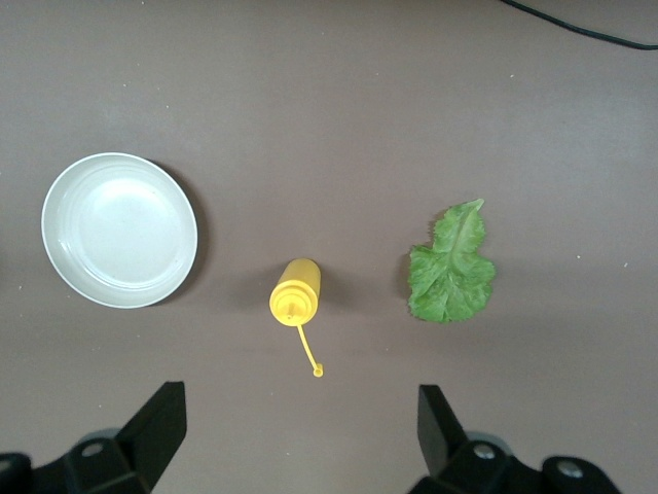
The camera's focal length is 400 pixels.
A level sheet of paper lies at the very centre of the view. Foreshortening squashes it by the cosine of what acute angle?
9°

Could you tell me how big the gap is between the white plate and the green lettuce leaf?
275 mm

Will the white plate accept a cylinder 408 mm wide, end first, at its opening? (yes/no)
No

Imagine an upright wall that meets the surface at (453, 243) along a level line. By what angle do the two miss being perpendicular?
14°

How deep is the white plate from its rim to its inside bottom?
20 mm

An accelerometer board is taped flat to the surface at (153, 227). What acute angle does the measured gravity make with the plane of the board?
89°

